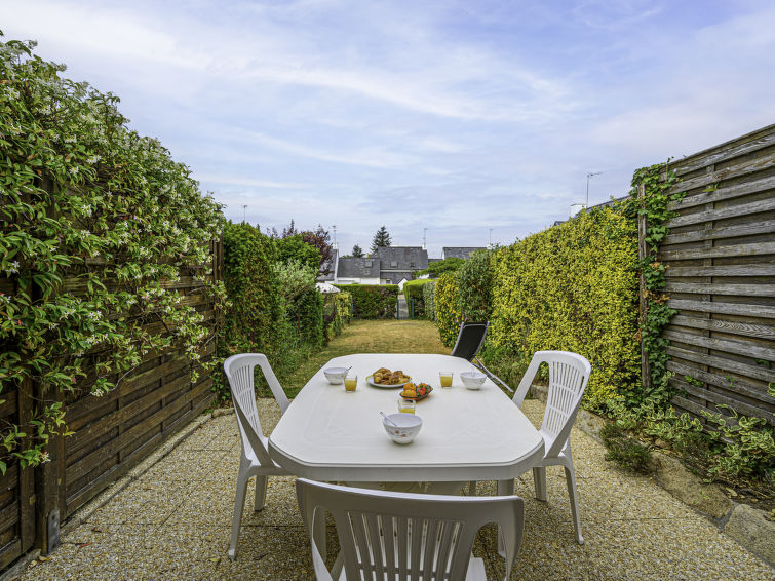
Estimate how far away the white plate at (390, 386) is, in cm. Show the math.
Edges: (366, 377), (409, 382)
Actual size ≈ 27.5 cm
Size in pixels = √((409 - 366)² + (382 - 377)²) = 43 px
Focal length ≈ 360 px
Distance from the camera = focal length × actual size / size in pixels = 360 × 27.5 / 43 = 230.2 cm
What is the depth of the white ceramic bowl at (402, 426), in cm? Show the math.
Edges: (382, 423), (422, 423)
Actual size ≈ 16.5 cm
Size in pixels = 422 - 382 = 40 px
Distance from the camera = focal length × actual size / size in pixels = 360 × 16.5 / 40 = 148.5 cm
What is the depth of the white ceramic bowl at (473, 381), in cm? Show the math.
Edges: (460, 377), (486, 377)
Actual size ≈ 16.4 cm
Size in pixels = 486 - 460 = 26 px
Distance from the camera = focal length × actual size / size in pixels = 360 × 16.4 / 26 = 227.1 cm
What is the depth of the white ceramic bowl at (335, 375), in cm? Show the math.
Edges: (323, 373), (347, 373)
Actual size ≈ 16.1 cm
Size in pixels = 347 - 323 = 24 px
Distance from the camera = focal length × actual size / size in pixels = 360 × 16.1 / 24 = 241.5 cm
